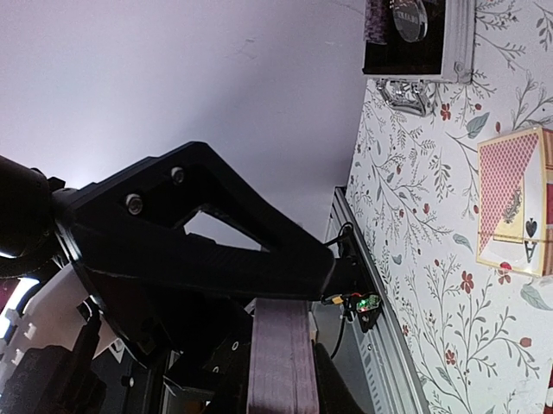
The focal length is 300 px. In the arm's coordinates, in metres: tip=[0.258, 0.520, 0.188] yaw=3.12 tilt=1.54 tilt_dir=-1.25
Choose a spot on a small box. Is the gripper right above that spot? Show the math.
Small box: at (515, 161)
Going straight down, the gripper lands at: (281, 355)
Error right in the image: about 0.033 m
Error up in the image: about 0.092 m
Image right, in the arm's axes = (cos(yaw), sin(yaw)) = (cos(3.12), sin(3.12)) = (-1.000, 0.022)
Image up, in the arm's axes = (-sin(yaw), cos(yaw)) = (-0.022, -1.000)
Move = error right * image right + error up * image up = 0.033 * (-1.000, 0.022) + 0.092 * (-0.022, -1.000) = (-0.035, -0.091) m
Goal = tip + move = (0.258, 0.520) + (-0.035, -0.091) = (0.223, 0.429) m
Distance to move = sqrt((-0.035)^2 + (-0.091)^2) = 0.097 m
Lined up (within 0.02 m)? 0.097 >= 0.02, so no
